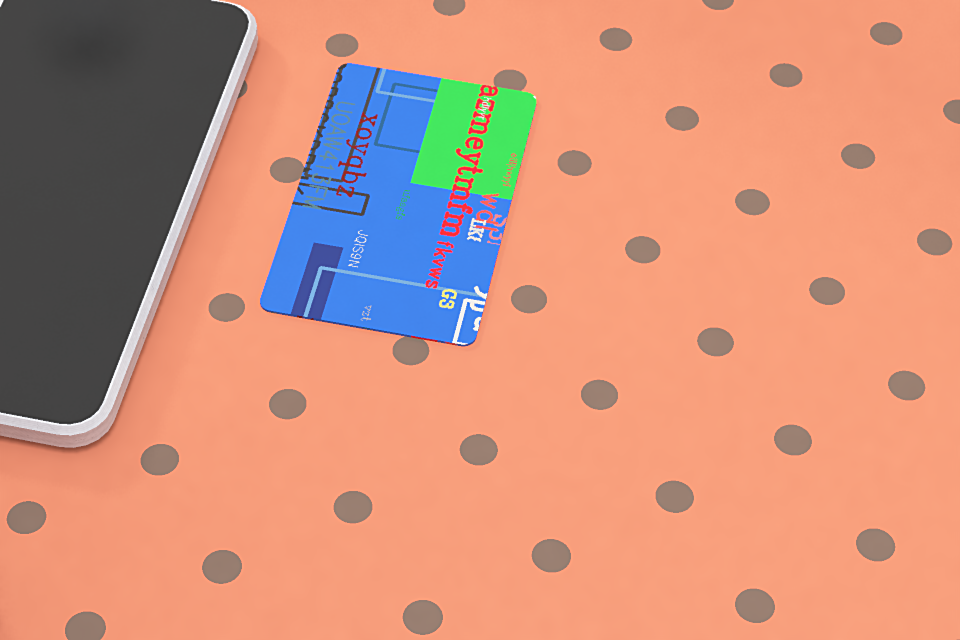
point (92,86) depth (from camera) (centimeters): 58.4
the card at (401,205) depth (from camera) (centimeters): 57.2
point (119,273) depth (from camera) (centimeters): 54.7
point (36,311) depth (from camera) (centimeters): 53.9
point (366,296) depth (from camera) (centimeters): 55.3
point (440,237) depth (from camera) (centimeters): 56.6
